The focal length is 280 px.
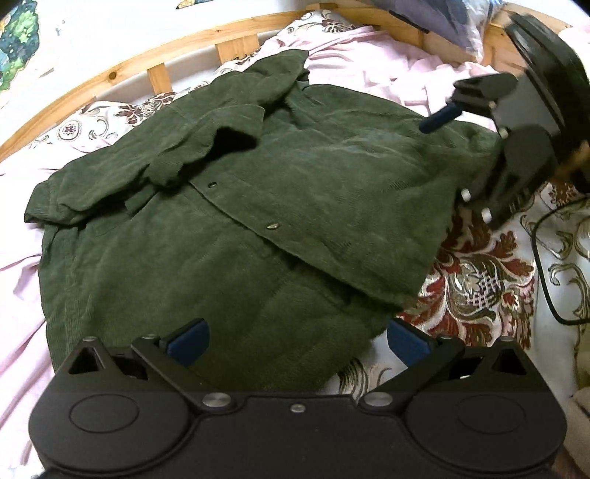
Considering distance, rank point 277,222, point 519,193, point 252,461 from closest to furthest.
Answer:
1. point 252,461
2. point 519,193
3. point 277,222

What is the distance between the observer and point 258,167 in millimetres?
342

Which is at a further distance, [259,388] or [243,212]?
[243,212]

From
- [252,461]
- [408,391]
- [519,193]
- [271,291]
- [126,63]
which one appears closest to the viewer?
[252,461]

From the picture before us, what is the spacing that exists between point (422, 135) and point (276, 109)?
0.248m

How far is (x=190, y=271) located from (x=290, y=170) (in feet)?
0.564

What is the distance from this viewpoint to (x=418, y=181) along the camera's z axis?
0.271 m

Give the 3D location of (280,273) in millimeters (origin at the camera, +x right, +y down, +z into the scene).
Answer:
(-15, 17, 221)

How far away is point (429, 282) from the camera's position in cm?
19.9

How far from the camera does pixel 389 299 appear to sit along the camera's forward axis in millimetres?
192

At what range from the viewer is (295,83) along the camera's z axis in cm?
45.4

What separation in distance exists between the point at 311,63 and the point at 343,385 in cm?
55.8

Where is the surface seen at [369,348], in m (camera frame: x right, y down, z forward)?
(0.047, 0.066, 0.174)

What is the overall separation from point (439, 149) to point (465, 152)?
35 mm

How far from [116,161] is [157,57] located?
373 mm

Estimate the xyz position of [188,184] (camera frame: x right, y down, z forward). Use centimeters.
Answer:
(-14.5, -8.7, 33.2)

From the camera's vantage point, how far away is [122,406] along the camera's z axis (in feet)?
0.158

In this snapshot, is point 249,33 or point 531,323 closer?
point 531,323

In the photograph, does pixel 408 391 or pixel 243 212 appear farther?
pixel 243 212

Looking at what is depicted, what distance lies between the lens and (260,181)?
0.319 meters

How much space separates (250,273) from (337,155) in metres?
0.197

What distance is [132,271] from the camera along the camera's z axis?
0.765 ft

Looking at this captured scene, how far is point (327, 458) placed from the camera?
41 mm
